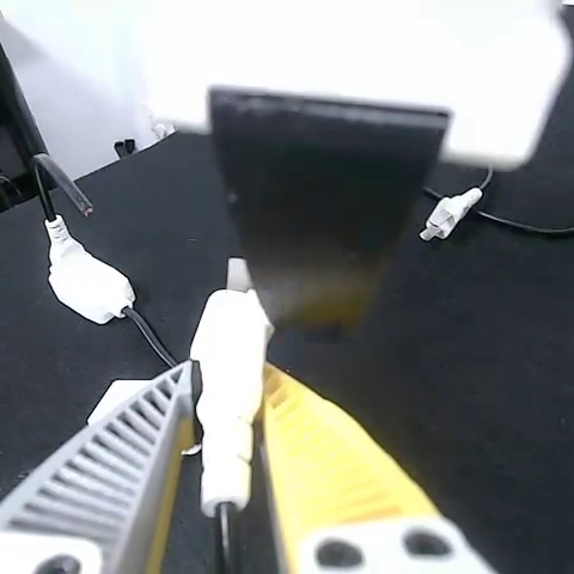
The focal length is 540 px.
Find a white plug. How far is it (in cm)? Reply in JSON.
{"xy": [87, 286], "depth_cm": 31.7}
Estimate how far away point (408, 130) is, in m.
0.063
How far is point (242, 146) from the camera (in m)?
0.071
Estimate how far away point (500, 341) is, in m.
0.258
